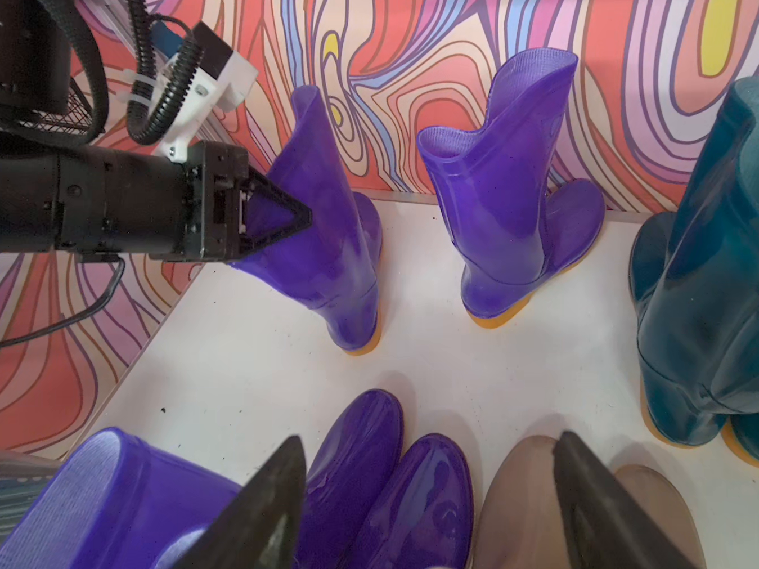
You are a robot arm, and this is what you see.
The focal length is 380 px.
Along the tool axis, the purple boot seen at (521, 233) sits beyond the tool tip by 24.9 cm.
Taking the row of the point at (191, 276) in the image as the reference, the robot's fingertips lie below it.
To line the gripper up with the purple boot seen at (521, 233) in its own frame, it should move 7.7 cm right and 6.2 cm down.
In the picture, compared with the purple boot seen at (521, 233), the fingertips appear lower.
